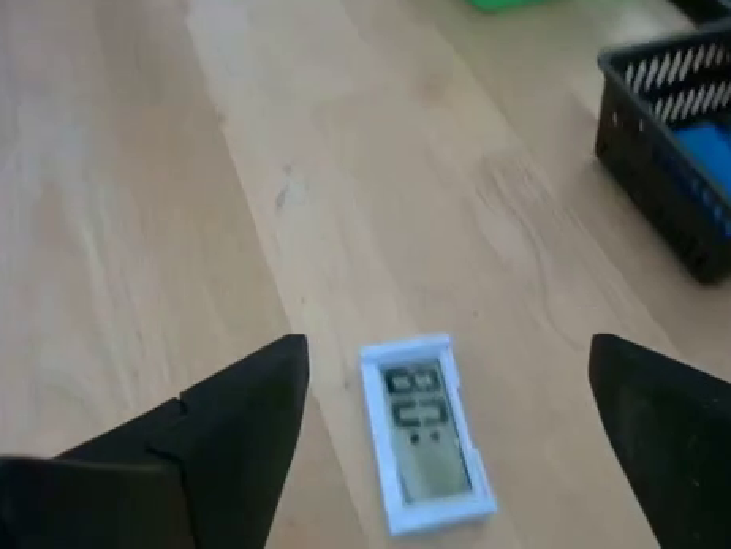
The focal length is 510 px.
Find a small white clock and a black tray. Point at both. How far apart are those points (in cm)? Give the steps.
Small white clock: at (424, 435), depth ≈ 17.5 cm
Black tray: at (681, 89), depth ≈ 25.1 cm
Difference across the image ≈ 19.5 cm
Depth difference = 25.1 - 17.5 = 7.6 cm
Straight-line distance = √(difference across the image² + depth difference²) = √(19.5² + 7.6²) = 20.9 cm
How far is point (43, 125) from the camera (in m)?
0.26
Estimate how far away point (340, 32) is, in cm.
30.6
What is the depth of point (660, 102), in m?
0.25
